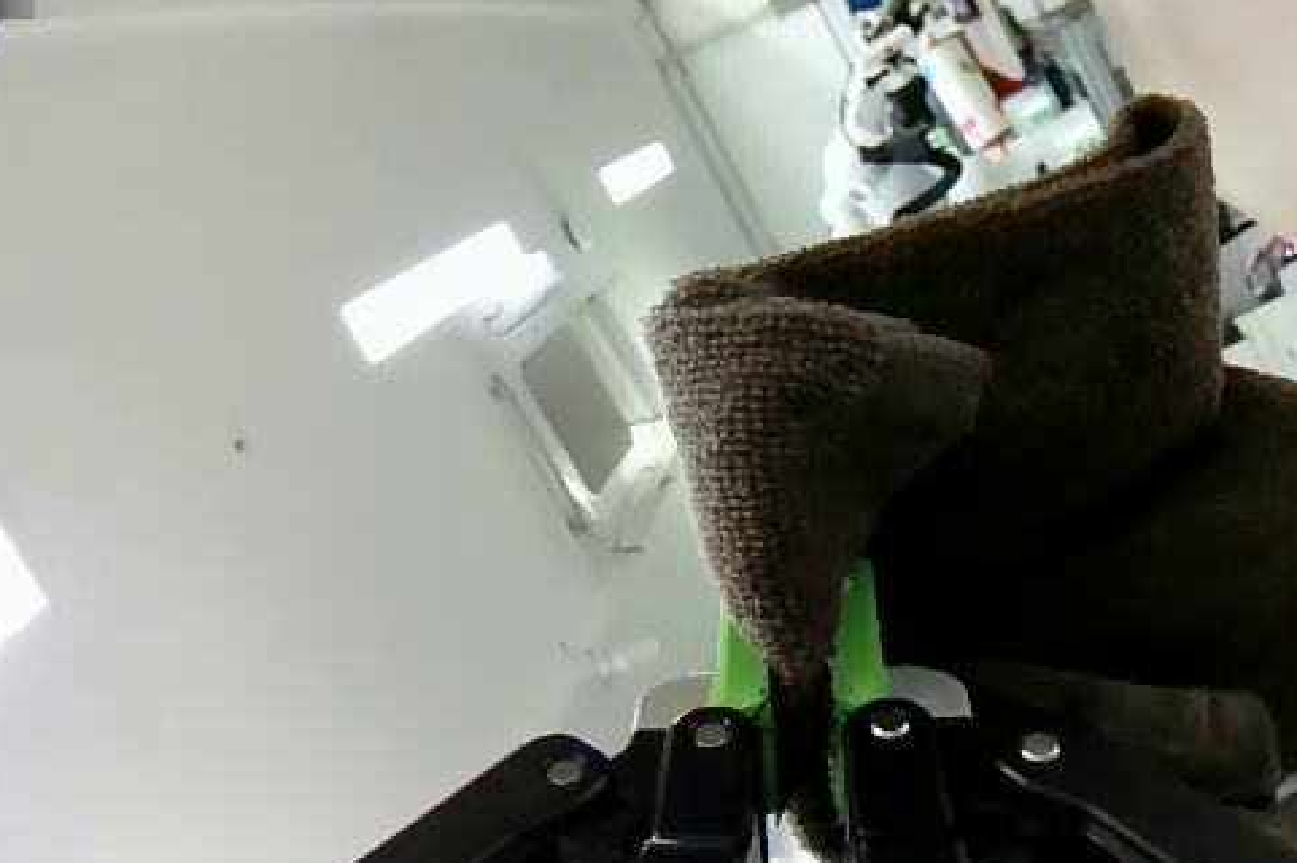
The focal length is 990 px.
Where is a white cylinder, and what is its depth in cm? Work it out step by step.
Pixel: (958, 82)
Edge pixels: (938, 45), (991, 145)
Span in the image = √((991 - 938)² + (145 - 45)²) = 113 px
Real span ≈ 10.7 cm
Depth = focal length × real span / span in the image = 990 × 10.7 / 113 = 93.7 cm
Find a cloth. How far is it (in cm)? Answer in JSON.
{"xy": [974, 397], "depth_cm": 11.8}
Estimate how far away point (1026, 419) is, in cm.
13.6
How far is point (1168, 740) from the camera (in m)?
0.12
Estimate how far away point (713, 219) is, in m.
5.72
